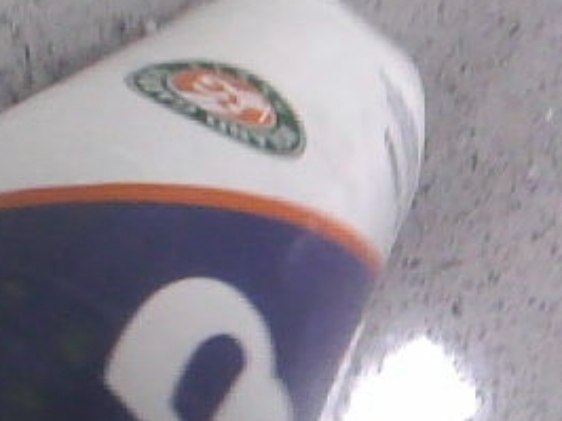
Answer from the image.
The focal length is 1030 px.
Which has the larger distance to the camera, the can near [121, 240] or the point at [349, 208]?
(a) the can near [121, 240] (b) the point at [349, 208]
b
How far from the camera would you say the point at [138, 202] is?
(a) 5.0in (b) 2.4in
a
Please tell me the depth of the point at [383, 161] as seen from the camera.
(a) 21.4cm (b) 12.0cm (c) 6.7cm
a
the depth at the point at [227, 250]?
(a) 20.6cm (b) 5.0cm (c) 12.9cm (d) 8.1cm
c
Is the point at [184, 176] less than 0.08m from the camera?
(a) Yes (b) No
b
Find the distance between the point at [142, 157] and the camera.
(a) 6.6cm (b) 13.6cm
b
